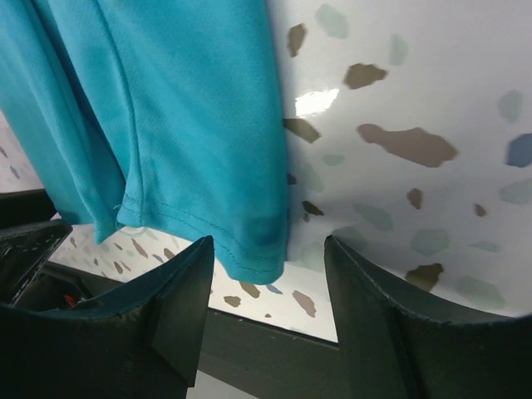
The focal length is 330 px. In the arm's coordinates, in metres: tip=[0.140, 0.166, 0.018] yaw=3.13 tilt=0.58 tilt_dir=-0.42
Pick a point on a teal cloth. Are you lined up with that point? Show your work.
Teal cloth: at (141, 105)
Going straight down, the gripper lands at: (270, 242)
Offset right in the picture ≈ -0.074 m
Offset up in the picture ≈ 0.049 m
Picture right, in the arm's axes = (cos(yaw), sin(yaw)) = (cos(3.13), sin(3.13)) = (-1.000, 0.012)
Picture up, in the arm's axes = (-sin(yaw), cos(yaw)) = (-0.012, -1.000)
Move = offset right · picture right + offset up · picture up = -0.074 · (-1.000, 0.012) + 0.049 · (-0.012, -1.000) = (0.073, -0.050) m
Target = tip + move = (0.140, 0.166) + (0.073, -0.050) = (0.213, 0.116) m
Length of the move = √(0.073² + (-0.050)²) = 0.088 m
Lined up (within 0.02 m)? 0.088 ≥ 0.02, so no
